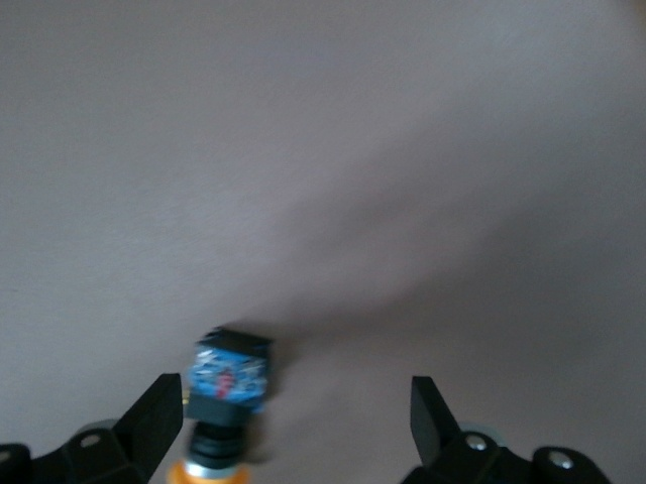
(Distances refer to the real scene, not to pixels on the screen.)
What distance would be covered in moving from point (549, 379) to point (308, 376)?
0.129m

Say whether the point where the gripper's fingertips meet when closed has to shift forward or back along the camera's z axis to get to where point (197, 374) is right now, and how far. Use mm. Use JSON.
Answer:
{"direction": "forward", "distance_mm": 25}

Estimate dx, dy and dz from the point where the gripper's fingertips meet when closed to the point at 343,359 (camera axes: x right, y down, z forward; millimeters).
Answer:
(21, 3, 47)

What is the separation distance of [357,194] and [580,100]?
0.391ft

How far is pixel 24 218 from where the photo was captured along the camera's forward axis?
8.30 inches

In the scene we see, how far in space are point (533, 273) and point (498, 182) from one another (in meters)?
0.051

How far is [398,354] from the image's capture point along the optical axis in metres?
0.209

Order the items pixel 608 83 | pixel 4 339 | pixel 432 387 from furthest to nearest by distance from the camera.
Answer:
pixel 4 339 > pixel 608 83 > pixel 432 387

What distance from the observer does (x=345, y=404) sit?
213mm

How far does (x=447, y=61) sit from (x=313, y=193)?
9.3 cm

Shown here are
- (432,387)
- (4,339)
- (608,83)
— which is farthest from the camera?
(4,339)

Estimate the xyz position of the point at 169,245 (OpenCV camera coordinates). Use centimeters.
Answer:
(-8.4, 0.1, 20.9)

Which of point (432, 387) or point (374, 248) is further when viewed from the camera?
point (374, 248)

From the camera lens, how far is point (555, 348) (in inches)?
8.04

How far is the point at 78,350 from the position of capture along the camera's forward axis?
0.217m

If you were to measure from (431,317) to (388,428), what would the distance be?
0.066 m

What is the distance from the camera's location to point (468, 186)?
0.650 feet

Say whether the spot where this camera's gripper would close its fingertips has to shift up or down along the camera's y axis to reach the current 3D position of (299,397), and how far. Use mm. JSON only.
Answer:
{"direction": "down", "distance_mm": 25}

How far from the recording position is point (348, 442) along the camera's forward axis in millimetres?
215

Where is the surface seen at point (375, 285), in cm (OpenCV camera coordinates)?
(2.6, 2.2, 20.5)

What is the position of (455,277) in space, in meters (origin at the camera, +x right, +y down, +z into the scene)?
(0.068, 0.018, 0.203)

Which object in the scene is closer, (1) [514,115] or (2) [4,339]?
(1) [514,115]

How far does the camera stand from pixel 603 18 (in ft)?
0.614

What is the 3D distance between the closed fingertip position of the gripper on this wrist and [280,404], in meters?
0.062

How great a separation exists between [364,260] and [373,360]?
0.055 metres

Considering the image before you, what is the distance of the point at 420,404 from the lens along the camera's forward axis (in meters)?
0.131

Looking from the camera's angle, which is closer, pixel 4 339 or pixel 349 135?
pixel 349 135
